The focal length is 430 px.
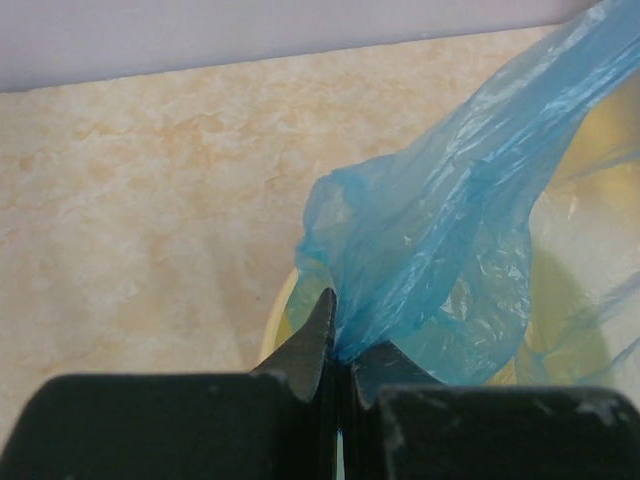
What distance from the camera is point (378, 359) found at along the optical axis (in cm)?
8.4

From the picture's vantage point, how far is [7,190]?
468mm

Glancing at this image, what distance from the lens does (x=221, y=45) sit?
54.1 centimetres

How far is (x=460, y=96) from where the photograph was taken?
2.080 ft

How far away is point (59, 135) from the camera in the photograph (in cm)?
49.5

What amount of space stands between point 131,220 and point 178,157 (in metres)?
0.092

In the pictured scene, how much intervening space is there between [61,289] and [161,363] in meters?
0.127

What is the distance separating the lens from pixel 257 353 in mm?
474

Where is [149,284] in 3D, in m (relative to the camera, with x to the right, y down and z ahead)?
(-0.182, 0.048, 0.471)

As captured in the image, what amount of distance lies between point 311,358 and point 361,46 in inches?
24.39

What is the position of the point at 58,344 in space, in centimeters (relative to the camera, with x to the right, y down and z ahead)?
(-25.9, 10.4, 43.7)

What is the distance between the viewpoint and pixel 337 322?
0.352 feet

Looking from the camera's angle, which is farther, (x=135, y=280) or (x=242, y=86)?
(x=242, y=86)

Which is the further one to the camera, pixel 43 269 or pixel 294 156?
pixel 294 156

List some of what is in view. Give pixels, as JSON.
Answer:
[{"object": "film", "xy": [429, 250]}]

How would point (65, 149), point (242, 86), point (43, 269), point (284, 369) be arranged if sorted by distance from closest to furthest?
1. point (284, 369)
2. point (43, 269)
3. point (65, 149)
4. point (242, 86)

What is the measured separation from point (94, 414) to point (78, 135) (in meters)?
0.549

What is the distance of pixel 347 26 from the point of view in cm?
57.6
